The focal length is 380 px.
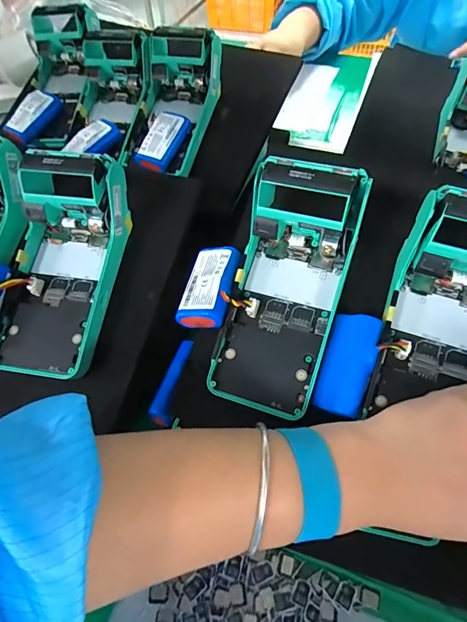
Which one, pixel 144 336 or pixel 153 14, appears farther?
pixel 153 14

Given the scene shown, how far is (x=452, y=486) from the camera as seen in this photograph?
0.632 ft

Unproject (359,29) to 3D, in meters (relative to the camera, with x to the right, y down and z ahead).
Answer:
(0.237, -0.531, 0.721)

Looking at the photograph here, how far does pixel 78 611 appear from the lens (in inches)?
5.27

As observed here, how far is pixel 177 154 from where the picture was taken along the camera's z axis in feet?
1.355

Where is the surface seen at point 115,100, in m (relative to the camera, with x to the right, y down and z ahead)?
(-0.147, -0.262, 0.475)

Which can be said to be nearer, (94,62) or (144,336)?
(144,336)

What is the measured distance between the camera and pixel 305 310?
28.0cm

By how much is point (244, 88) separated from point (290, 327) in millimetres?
332

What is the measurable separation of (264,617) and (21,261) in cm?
32.0

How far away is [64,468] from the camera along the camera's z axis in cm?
15.1

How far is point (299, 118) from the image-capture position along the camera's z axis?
60.8cm

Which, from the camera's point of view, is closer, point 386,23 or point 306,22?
point 306,22

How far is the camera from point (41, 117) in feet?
1.475

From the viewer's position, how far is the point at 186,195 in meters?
0.340

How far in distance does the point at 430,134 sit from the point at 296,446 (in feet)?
1.243

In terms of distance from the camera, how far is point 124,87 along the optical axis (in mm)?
461

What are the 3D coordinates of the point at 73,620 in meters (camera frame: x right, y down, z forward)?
(-0.056, 0.108, 0.133)

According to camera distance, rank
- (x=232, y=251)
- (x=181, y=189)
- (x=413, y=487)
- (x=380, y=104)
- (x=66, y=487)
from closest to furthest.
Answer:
(x=66, y=487) → (x=413, y=487) → (x=232, y=251) → (x=181, y=189) → (x=380, y=104)

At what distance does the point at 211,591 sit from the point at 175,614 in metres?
0.027

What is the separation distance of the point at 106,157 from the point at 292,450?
249mm

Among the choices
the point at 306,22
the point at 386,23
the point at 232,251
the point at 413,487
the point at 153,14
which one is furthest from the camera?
the point at 153,14

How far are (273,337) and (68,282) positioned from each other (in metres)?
0.174
